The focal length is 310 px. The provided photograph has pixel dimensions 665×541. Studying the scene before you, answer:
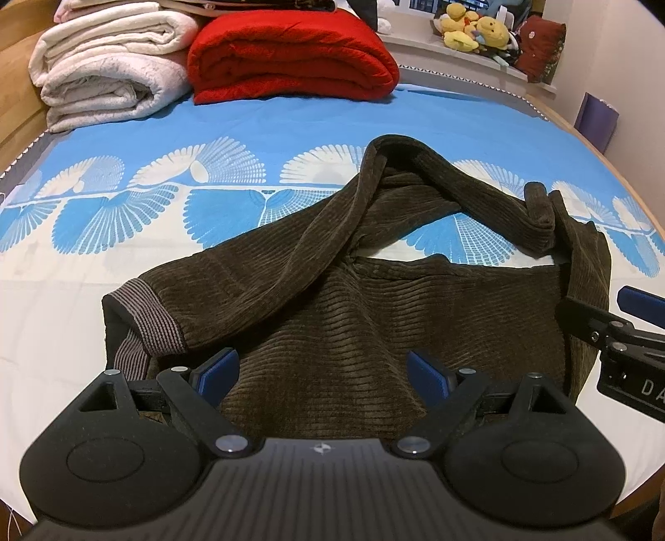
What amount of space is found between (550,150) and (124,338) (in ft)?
3.79

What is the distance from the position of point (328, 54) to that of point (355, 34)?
0.318 ft

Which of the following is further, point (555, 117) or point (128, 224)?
point (555, 117)

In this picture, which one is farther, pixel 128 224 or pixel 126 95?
pixel 126 95

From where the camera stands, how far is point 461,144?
66.1 cm

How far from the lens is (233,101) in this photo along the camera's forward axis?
730mm

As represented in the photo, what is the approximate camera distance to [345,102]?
2.490 feet

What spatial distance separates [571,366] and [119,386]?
43.3 centimetres

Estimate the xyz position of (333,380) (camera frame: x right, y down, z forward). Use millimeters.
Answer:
(7, 95, 277)

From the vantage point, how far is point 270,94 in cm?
74.7

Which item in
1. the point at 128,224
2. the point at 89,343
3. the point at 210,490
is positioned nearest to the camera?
the point at 210,490

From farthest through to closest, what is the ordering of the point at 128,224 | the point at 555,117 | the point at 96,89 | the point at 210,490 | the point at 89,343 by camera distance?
1. the point at 555,117
2. the point at 96,89
3. the point at 128,224
4. the point at 89,343
5. the point at 210,490

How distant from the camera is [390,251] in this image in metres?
0.42

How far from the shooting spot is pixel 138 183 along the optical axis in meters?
0.49

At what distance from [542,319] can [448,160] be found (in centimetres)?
40.6

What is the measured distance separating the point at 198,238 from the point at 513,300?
44.1 centimetres

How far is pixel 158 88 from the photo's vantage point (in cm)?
62.0

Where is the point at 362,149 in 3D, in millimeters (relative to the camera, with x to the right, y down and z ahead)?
(74, -263, 592)

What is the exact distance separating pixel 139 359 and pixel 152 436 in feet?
0.81

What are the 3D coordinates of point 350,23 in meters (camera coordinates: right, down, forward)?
(0.069, -0.713, 0.648)

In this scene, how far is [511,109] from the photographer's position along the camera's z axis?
939 millimetres

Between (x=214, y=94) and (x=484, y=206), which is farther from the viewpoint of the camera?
(x=214, y=94)

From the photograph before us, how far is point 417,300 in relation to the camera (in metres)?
0.33
